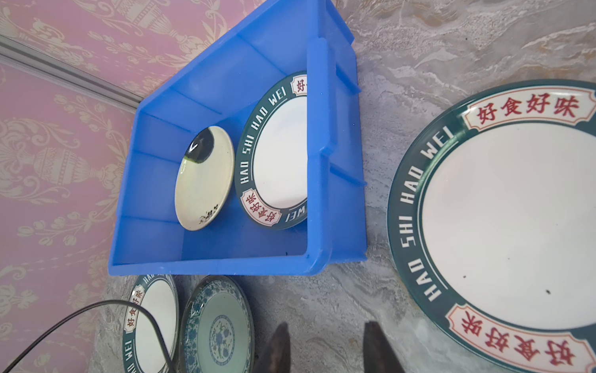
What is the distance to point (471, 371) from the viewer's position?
18.0 cm

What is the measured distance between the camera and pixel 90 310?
0.703 metres

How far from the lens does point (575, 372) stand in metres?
0.135

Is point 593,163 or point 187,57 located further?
point 187,57

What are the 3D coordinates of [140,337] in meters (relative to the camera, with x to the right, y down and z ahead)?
(-0.264, 0.241, 0.488)

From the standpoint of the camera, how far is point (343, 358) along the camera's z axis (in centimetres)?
24.7

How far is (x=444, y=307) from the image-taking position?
18.8cm

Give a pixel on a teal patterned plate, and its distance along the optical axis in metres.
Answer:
(216, 342), 0.363 metres

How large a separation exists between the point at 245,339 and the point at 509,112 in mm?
344

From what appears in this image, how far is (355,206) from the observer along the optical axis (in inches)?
9.49

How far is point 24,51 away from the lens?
65.1 cm

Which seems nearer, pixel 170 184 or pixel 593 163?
pixel 593 163

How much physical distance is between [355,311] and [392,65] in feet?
0.772

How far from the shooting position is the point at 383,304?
23.1 cm

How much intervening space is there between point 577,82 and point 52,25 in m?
0.830

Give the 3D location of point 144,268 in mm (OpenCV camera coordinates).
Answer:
(-171, 87, 324)

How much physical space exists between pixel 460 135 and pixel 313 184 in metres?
0.129
